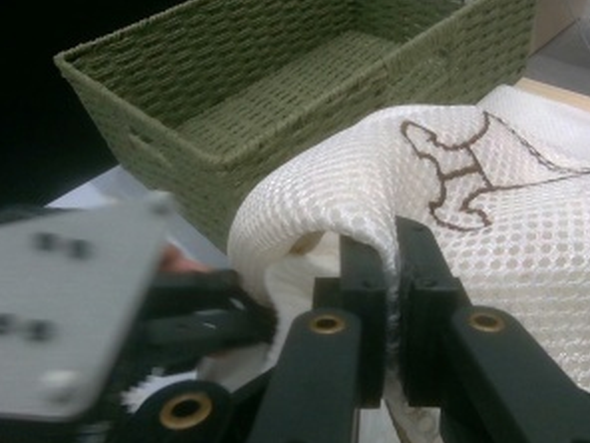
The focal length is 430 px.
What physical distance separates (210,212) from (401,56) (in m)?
0.177

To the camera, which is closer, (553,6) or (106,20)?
(106,20)

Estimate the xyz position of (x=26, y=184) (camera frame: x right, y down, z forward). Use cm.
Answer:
(-28.5, -3.9, 49.6)

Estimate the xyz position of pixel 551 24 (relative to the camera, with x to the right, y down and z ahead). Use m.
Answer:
(0.974, -0.749, 1.545)

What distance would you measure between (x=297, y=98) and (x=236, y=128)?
0.257ft

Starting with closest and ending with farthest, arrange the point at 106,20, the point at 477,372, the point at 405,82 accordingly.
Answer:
the point at 477,372 → the point at 405,82 → the point at 106,20

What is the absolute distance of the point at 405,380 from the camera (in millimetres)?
82

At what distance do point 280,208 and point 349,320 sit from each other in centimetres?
5.0

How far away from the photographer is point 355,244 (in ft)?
0.314

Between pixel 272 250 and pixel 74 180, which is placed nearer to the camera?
pixel 272 250

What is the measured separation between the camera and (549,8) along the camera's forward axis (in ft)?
4.888

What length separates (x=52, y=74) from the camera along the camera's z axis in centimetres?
47.4

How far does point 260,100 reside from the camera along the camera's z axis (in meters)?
0.499

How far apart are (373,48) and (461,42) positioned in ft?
0.683

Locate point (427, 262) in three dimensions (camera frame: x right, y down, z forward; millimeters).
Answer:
(27, 8, 86)

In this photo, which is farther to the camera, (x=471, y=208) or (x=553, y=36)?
(x=553, y=36)

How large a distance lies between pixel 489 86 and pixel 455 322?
0.404 m

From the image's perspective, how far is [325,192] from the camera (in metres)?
0.110

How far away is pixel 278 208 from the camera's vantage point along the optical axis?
116 millimetres

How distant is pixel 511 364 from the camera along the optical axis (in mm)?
58

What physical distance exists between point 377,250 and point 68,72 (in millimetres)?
375

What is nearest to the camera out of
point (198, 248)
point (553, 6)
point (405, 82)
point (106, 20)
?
point (405, 82)

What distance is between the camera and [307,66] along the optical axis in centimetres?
53.4
